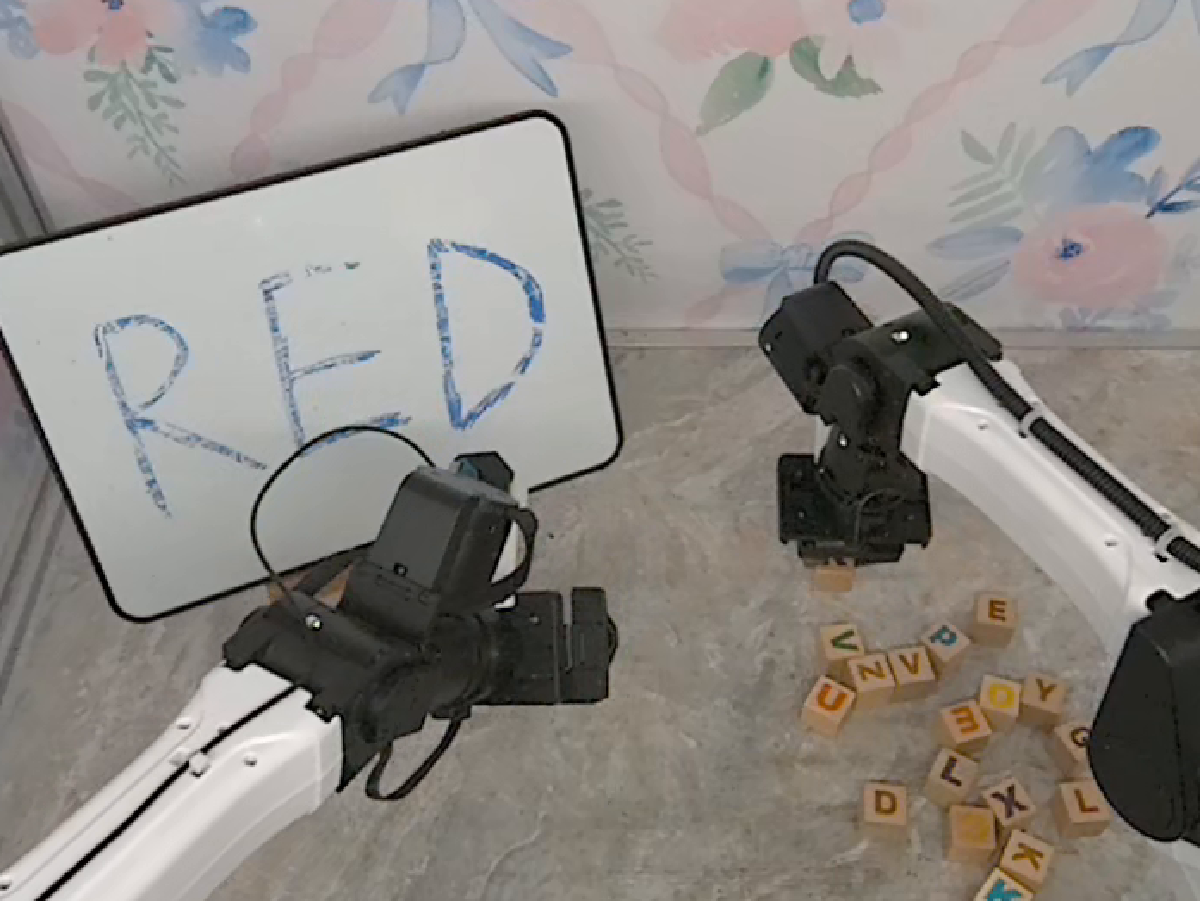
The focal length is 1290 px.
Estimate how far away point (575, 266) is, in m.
0.996
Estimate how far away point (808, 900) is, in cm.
89.8
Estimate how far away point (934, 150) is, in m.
1.112
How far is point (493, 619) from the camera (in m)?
0.730
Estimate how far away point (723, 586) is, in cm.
106.6
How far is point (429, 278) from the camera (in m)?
0.953
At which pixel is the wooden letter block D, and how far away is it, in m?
(884, 800), 0.915 m
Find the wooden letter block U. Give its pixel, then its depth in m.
(827, 707), 0.961 m
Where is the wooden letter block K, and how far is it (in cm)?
(1002, 900), 87.2 cm
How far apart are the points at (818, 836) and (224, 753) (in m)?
0.527
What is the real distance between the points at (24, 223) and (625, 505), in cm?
58.1
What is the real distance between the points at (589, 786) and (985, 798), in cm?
28.6
